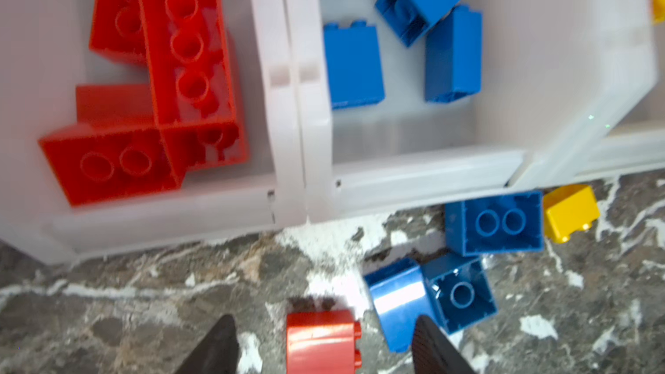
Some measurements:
The loose red brick located at [321, 349]: how far above or below the gripper axis, as the wrist camera sees it? [centimetres] Answer in a sentence. -> In end-effector coordinates, the vertical delta from the gripper's pointing axis to the loose red brick located at [321, 349] is 7.1 centimeters down.
Along the approach direction, how far is the small yellow brick located at [569, 210] past the fingertips? [centimetres] Answer in a sentence. -> The small yellow brick located at [569, 210] lies ahead of the gripper tips, along the gripper axis, by 8.2 centimeters.
What forward advance puts the fingertips level with the loose red brick located at [321, 349]? [centimetres] Answer in a sentence. -> Looking down the gripper's axis, the fingertips are behind the loose red brick located at [321, 349] by 4.2 centimeters.
